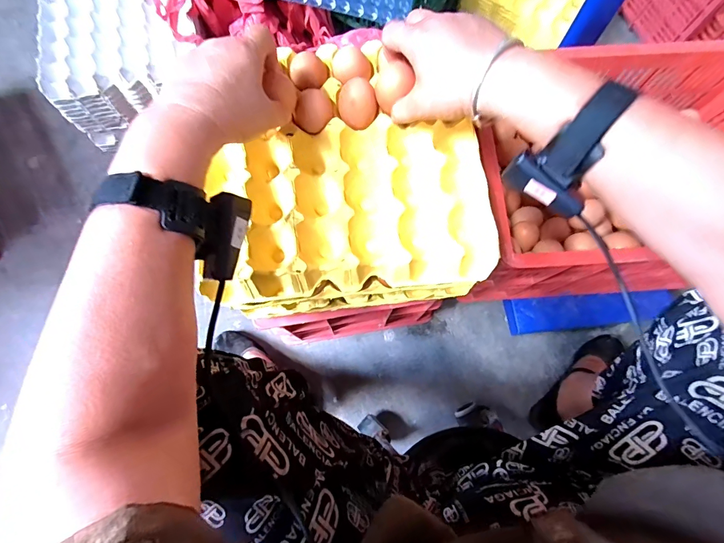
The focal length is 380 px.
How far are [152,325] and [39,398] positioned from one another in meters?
0.06

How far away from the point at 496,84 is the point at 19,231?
40.67 inches

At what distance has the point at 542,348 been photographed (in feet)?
2.61

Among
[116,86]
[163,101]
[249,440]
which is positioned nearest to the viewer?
[163,101]

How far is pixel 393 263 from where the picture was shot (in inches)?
14.94

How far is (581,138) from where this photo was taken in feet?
0.88

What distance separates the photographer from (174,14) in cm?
73.2

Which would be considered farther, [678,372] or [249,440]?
[678,372]

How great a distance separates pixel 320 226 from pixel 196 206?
157 millimetres

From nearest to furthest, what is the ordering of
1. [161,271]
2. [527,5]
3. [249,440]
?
[161,271]
[249,440]
[527,5]

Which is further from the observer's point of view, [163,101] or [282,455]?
[282,455]

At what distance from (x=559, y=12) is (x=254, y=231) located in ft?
3.19

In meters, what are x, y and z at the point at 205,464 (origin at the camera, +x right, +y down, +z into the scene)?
(-0.110, 0.136, 0.269)

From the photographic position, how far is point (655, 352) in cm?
44.9

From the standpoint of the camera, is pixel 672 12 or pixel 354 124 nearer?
pixel 354 124

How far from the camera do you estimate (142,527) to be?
15.7cm

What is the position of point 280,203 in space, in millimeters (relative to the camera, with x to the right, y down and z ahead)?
(-89, -75, 419)

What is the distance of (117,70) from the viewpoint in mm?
736

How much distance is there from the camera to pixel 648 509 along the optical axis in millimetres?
254

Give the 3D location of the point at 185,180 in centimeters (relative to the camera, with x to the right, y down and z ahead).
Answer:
(-11.9, -6.1, 25.8)

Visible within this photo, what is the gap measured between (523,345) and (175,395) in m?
0.73

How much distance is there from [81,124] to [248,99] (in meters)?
0.72

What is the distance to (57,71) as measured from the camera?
733 millimetres
